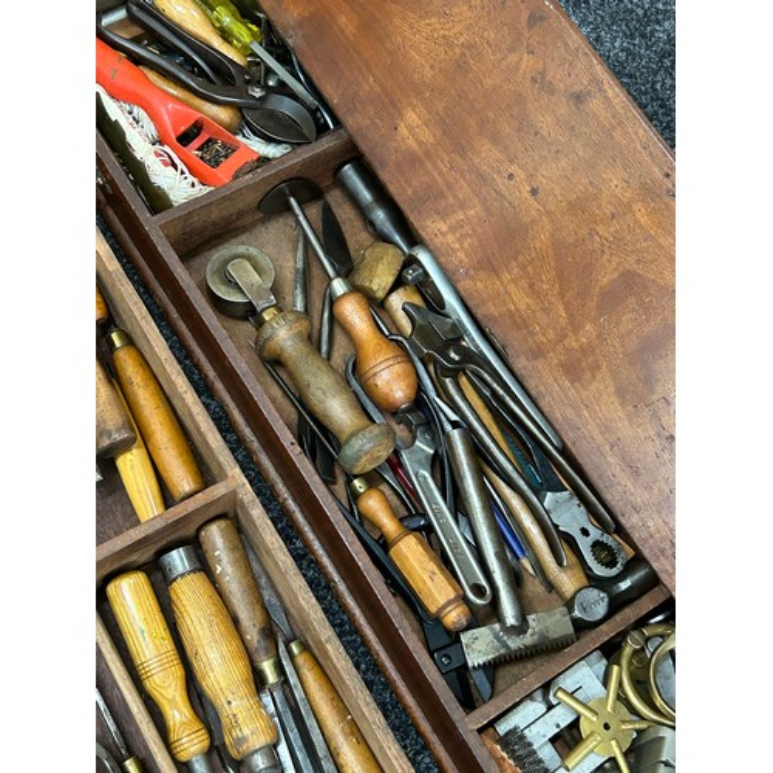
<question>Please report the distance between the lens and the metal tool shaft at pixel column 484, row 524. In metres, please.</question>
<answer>1.245 m</answer>
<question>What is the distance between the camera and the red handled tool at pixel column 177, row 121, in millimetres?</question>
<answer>1375 mm</answer>
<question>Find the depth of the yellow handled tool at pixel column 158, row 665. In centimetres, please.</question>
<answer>119.7 cm</answer>
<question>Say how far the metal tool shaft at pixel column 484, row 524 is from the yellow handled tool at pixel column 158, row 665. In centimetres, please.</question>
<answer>25.7 cm</answer>
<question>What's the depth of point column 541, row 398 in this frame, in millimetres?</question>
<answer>1228 mm</answer>
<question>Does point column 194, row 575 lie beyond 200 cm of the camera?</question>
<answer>nope</answer>
